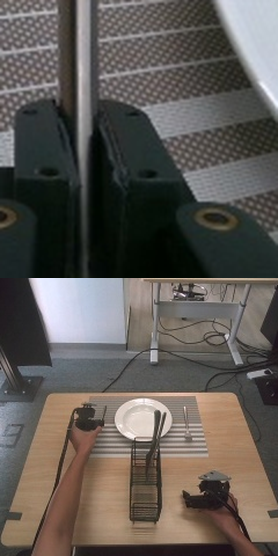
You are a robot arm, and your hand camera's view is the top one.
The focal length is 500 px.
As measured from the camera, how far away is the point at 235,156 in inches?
6.28

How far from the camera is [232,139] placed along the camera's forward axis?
162 mm

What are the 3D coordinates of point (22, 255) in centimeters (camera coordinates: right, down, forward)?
(-1.5, 1.5, 6.4)

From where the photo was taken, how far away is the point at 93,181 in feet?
0.306

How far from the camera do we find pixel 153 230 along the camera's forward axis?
0.080 meters

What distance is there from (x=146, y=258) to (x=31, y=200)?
21 millimetres

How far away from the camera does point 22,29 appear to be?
0.151m

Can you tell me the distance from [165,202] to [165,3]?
0.369 feet

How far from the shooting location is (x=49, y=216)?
0.255 ft

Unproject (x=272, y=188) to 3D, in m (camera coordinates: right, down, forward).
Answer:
(0.038, 0.015, 0.159)

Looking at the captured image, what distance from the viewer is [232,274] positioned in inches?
2.58

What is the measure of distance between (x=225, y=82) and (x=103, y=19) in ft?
0.147

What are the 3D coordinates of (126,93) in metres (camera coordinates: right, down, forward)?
(-0.005, -0.014, 0.155)

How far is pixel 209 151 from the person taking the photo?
15.7 centimetres

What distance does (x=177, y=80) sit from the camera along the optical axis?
0.164 meters
